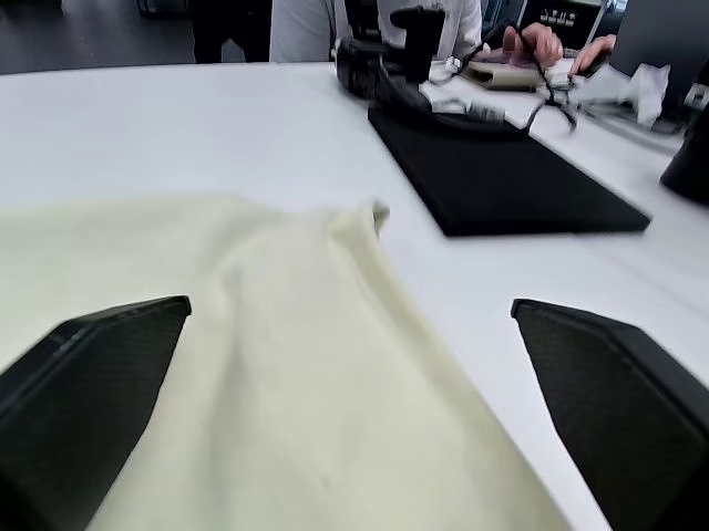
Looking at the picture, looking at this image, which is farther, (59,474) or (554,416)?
(554,416)

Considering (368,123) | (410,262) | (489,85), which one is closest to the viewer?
(410,262)

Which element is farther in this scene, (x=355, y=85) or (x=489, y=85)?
(x=489, y=85)

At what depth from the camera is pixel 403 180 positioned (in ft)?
0.921

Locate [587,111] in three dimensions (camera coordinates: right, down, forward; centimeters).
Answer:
(38.4, -28.3, 54.9)

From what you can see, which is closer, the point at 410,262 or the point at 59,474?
the point at 59,474

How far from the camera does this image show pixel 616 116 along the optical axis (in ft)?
1.820

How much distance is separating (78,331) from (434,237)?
0.621 feet

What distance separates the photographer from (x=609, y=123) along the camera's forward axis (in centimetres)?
51.9

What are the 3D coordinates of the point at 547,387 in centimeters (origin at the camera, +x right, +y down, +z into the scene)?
(4.9, 2.6, 8.5)

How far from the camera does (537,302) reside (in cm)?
9.2

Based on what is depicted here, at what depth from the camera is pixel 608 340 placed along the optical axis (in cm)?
6.5

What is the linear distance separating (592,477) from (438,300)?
10.8cm

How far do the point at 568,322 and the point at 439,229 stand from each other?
15.4cm

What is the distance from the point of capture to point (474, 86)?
60.4cm

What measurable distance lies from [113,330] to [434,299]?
13.7 cm

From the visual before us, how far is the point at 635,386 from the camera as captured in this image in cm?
5.9

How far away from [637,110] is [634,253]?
437 millimetres

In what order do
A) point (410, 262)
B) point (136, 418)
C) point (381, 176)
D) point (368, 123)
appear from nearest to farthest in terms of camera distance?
point (136, 418), point (410, 262), point (381, 176), point (368, 123)

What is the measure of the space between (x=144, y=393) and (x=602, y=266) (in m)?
0.254

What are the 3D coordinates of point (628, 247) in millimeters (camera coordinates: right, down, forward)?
(197, -26, 240)

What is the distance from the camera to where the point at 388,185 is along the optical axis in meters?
0.270

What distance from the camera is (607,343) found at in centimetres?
6.5
